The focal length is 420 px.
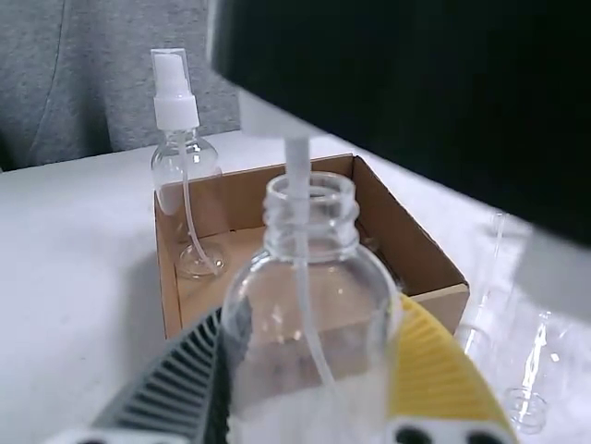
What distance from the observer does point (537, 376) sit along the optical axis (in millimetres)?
236

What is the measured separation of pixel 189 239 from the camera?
294 millimetres

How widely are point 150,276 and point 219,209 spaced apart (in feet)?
0.23

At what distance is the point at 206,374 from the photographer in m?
0.11

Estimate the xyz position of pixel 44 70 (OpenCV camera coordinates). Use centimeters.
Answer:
(-24.9, -15.1, 41.5)

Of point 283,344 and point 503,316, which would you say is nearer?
point 283,344

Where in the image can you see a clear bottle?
(314,304)

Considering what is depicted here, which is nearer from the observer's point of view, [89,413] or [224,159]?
[89,413]

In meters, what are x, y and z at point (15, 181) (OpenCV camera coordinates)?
(-0.280, -0.041, 0.418)

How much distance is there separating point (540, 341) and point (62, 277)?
32.6 centimetres

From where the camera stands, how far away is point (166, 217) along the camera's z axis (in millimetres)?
289

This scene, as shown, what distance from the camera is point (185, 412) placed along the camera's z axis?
10.0 centimetres

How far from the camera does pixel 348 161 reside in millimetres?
343

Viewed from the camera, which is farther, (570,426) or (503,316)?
(503,316)

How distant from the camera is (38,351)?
25.6 cm

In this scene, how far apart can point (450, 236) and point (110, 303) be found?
25.9 cm

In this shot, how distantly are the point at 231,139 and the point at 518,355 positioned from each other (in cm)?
36.0

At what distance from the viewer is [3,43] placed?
0.39 meters
